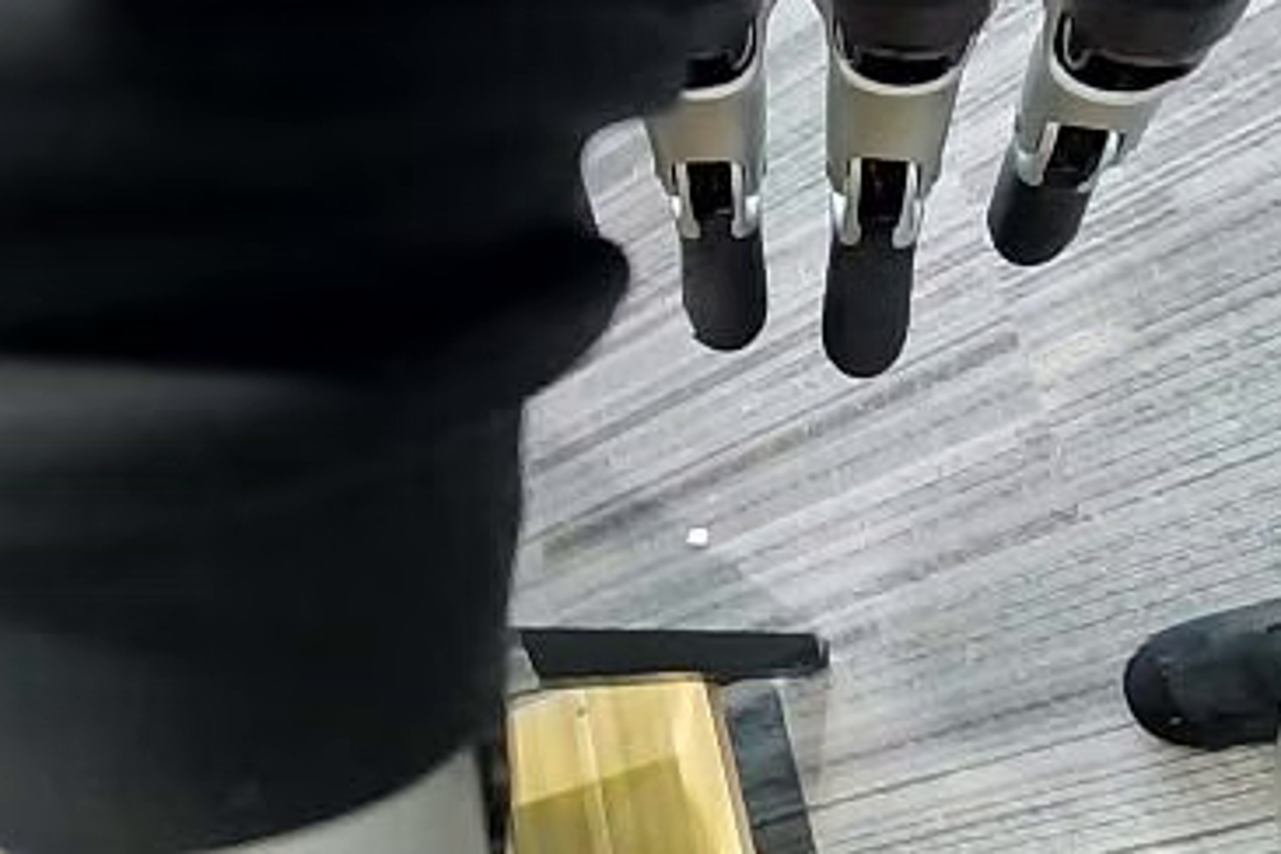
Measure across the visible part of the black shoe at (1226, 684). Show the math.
Real size ≈ 6.5 cm
Edges: (1226, 614), (1226, 747)
Size in pixels = 747 - 614 = 133 px
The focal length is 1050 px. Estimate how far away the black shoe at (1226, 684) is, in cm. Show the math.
Depth = focal length × real size / size in pixels = 1050 × 6.5 / 133 = 51.3 cm
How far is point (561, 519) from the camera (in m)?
0.79
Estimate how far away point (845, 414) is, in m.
0.68
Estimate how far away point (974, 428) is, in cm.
62.9
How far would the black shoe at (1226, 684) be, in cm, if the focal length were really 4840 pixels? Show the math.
Depth = focal length × real size / size in pixels = 4840 × 6.5 / 133 = 236.5 cm
